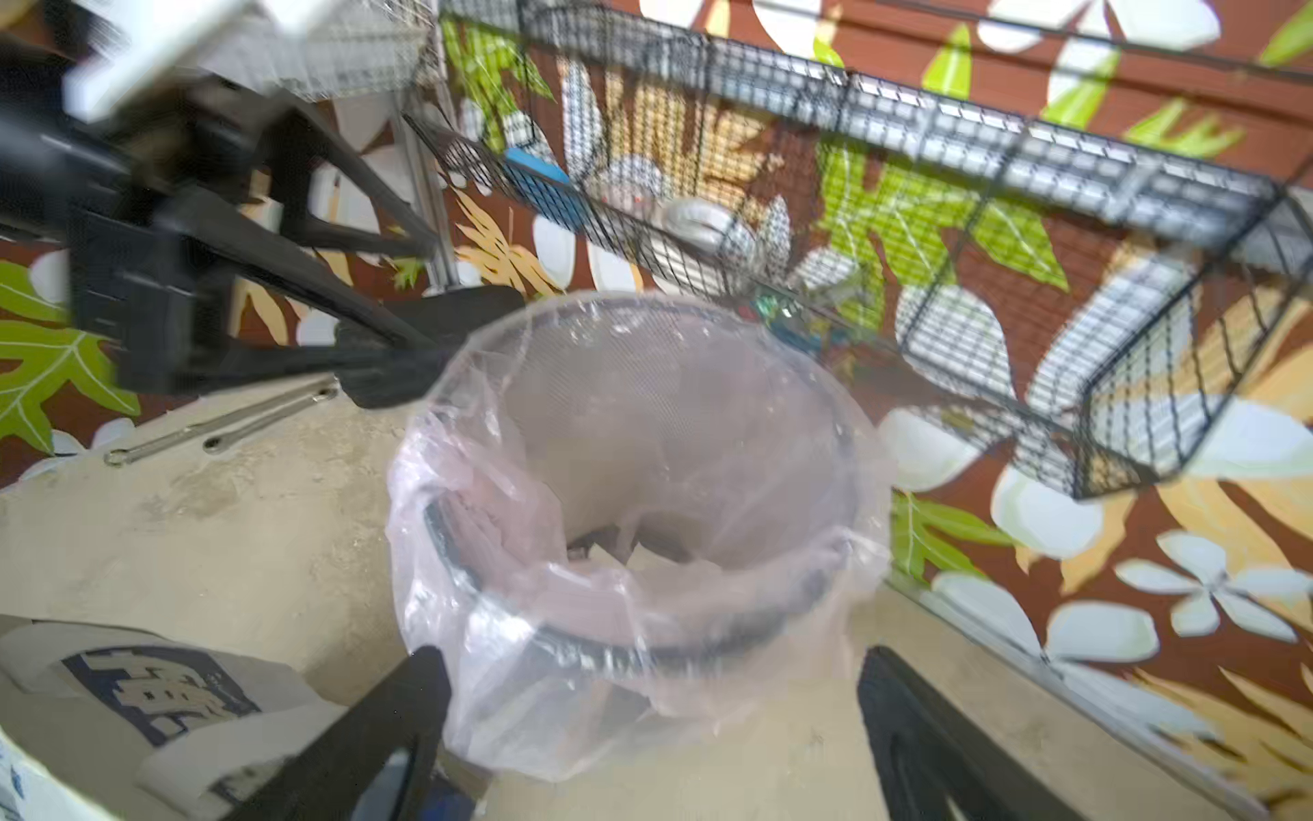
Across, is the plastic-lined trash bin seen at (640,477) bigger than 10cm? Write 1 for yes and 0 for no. 1
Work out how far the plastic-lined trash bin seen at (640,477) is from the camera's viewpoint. Roughly 43.1cm.
